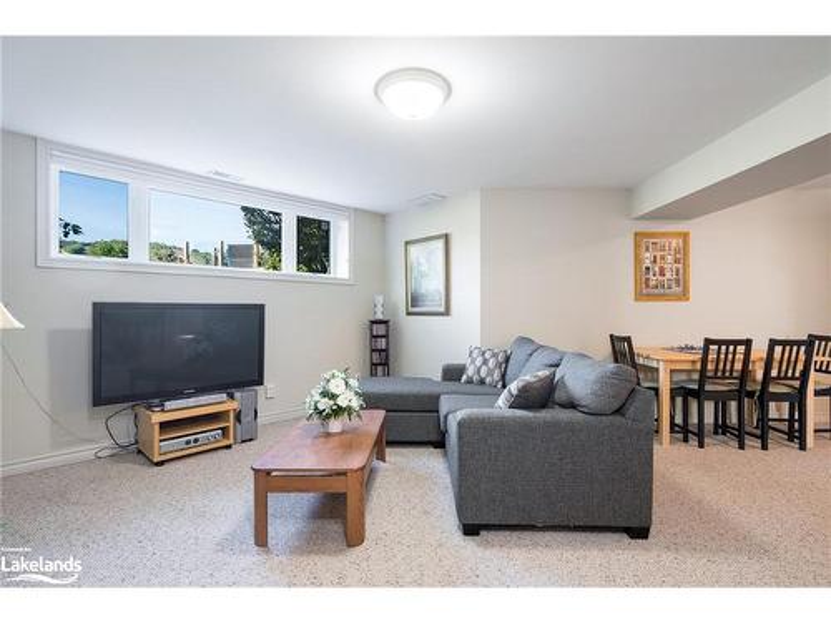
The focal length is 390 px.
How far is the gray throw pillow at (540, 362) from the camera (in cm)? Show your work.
Edges: (520, 375), (565, 352)
Actual span ≈ 39.1 cm
Span in pixels = sqrt((565 - 520)^2 + (375 - 352)^2) = 51 px
Distance from the camera = focal length * actual span / span in pixels = 390 * 39.1 / 51 = 299.0 cm
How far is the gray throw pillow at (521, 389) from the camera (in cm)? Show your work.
Edges: (494, 407), (555, 369)
Actual span ≈ 39.8 cm
Span in pixels = sqrt((555 - 494)^2 + (407 - 369)^2) = 72 px
Distance from the camera = focal length * actual span / span in pixels = 390 * 39.8 / 72 = 215.6 cm
